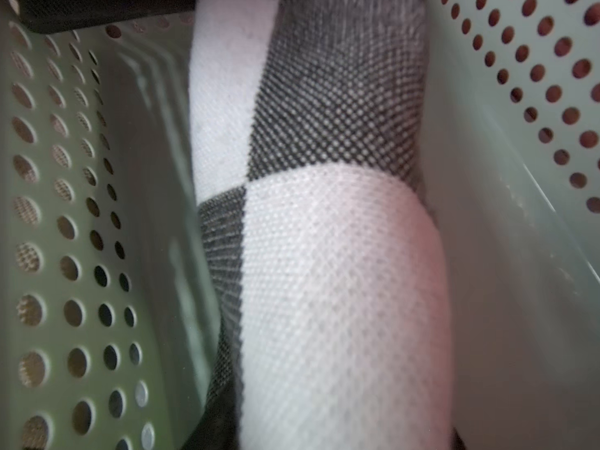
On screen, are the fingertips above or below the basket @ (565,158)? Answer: below
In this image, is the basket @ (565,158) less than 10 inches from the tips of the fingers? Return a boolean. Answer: true
